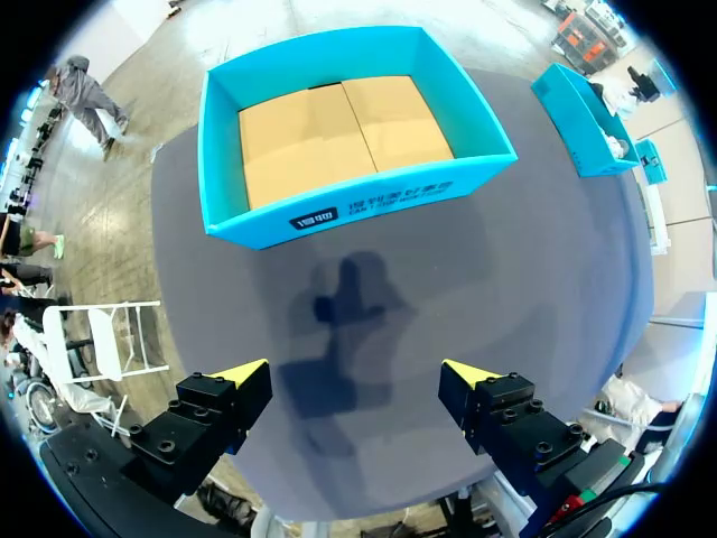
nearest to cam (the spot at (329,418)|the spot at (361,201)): the spot at (361,201)
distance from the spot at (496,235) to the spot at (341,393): 0.374 m
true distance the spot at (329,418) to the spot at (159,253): 0.439 m
